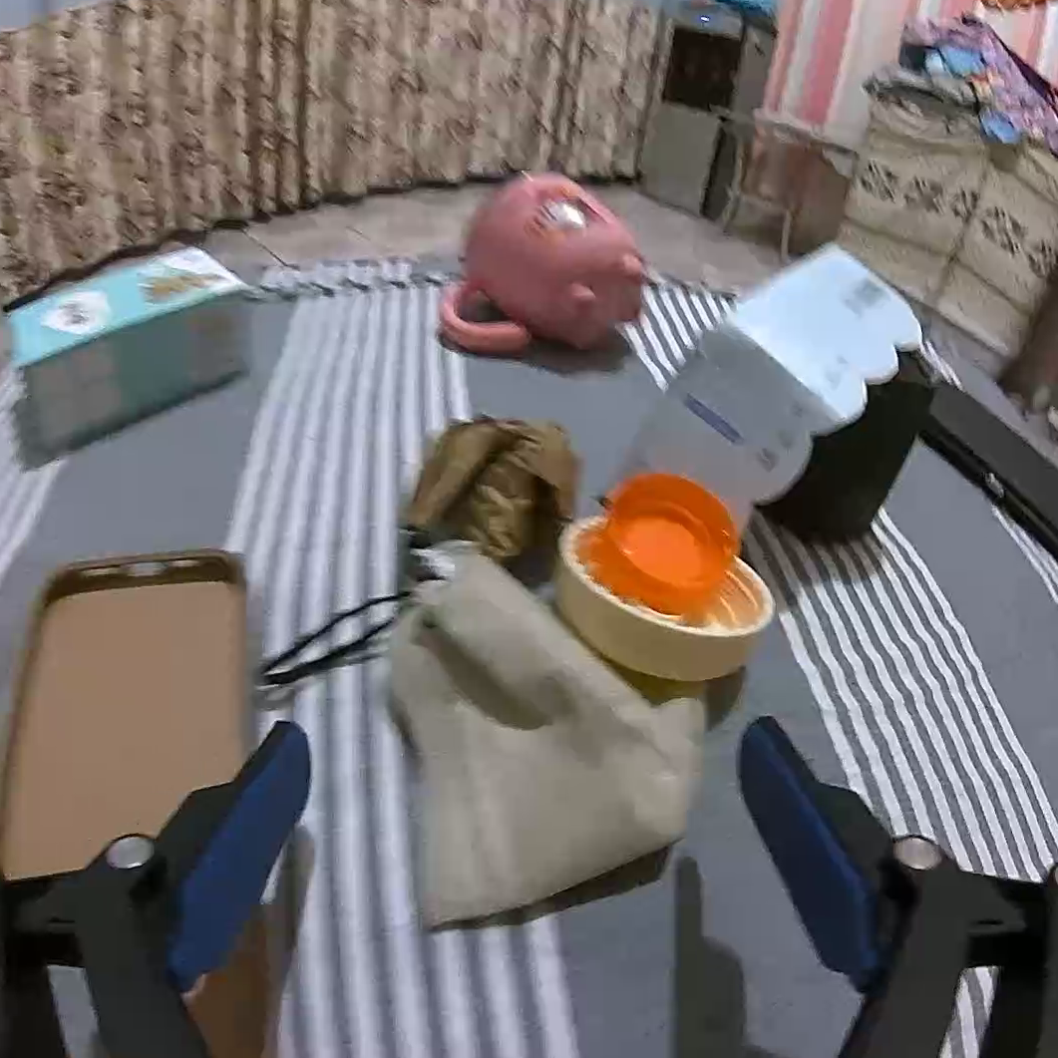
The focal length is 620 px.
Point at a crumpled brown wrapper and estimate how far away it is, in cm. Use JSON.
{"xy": [498, 481], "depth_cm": 17.3}
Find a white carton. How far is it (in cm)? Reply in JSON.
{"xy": [782, 391], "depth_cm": 17.0}
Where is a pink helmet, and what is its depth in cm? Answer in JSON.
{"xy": [552, 261], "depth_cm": 25.4}
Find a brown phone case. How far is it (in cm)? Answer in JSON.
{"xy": [124, 700], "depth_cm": 13.7}
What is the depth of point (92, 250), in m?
1.466
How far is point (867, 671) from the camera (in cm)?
17.7
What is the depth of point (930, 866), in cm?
6.1
